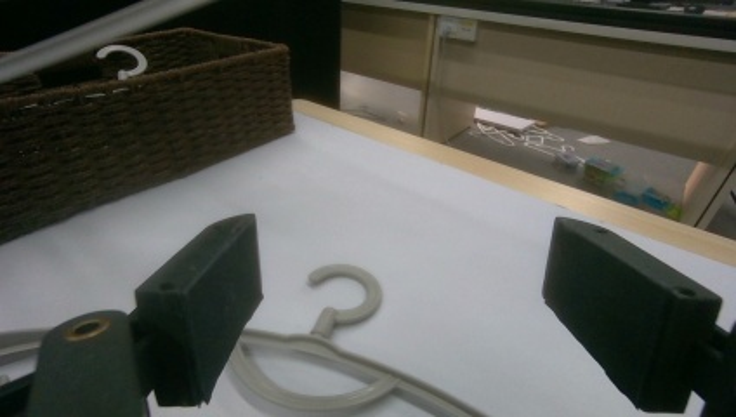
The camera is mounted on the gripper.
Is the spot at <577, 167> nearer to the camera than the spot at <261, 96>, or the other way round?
The spot at <261, 96>

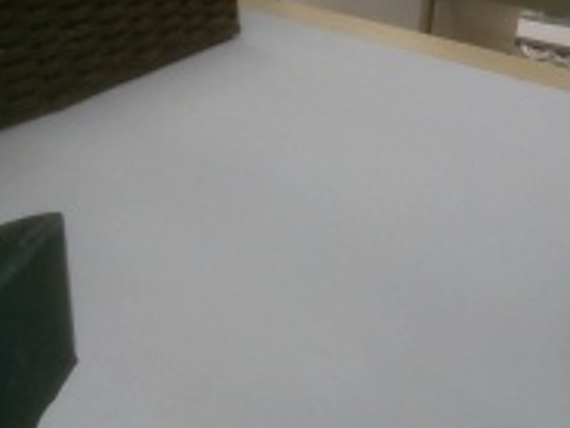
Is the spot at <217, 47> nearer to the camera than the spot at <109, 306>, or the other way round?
The spot at <109, 306>

